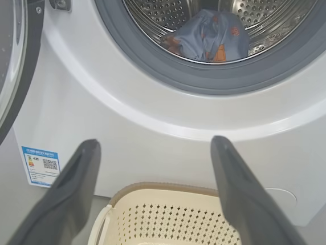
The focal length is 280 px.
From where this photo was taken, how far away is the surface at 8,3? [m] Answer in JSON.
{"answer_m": 0.241}
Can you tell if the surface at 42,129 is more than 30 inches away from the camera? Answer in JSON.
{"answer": false}
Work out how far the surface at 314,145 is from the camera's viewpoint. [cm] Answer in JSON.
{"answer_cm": 44.4}
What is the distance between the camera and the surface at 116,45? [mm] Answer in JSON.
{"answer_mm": 374}
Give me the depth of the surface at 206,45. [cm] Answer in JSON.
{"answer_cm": 50.5}
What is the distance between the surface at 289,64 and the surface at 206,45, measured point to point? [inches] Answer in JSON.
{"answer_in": 6.6}
